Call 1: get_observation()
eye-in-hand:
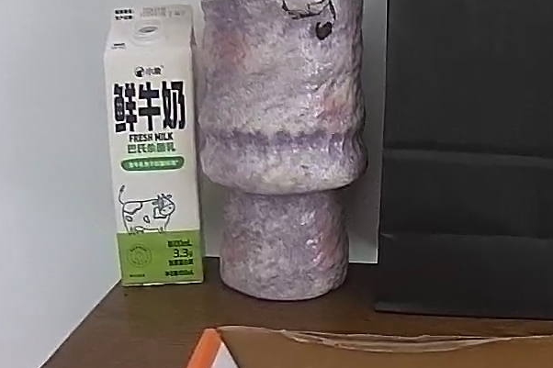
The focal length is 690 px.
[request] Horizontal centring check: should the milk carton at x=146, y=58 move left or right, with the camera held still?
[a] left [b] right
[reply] b
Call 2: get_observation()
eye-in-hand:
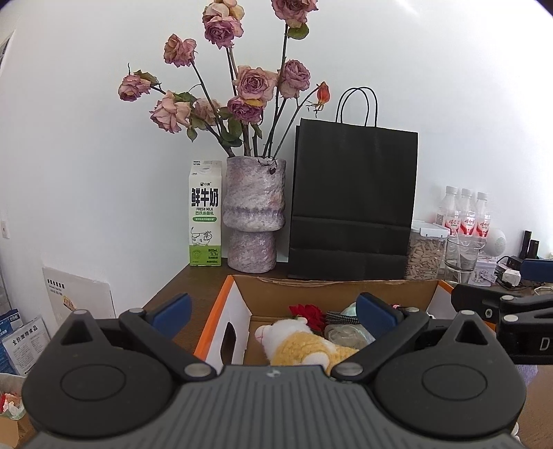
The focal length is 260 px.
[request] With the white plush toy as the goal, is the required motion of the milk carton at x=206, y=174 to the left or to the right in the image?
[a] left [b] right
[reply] b
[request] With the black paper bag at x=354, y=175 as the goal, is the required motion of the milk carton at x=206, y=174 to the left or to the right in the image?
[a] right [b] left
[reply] a
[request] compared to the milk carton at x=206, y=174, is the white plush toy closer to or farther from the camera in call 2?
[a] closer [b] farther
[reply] a
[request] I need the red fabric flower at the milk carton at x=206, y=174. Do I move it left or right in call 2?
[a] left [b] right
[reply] a
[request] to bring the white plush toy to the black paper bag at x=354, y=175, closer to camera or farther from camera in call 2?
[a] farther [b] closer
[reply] a
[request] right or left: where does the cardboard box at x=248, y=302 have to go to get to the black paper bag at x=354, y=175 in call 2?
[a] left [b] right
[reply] b
